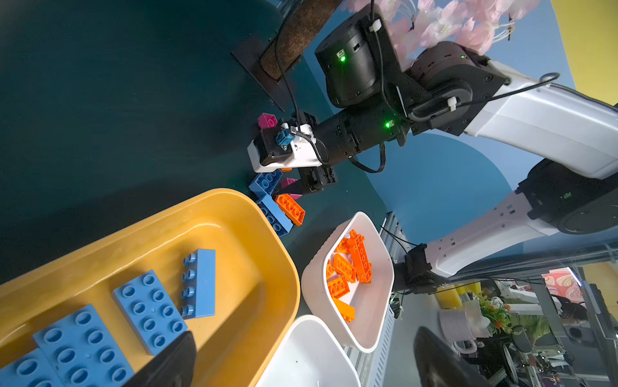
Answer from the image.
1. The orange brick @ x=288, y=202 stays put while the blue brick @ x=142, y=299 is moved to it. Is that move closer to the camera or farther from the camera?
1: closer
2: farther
2
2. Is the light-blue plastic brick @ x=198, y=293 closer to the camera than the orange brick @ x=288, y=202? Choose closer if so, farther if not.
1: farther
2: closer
2
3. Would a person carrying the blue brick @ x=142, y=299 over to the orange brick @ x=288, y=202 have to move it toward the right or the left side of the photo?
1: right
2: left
1
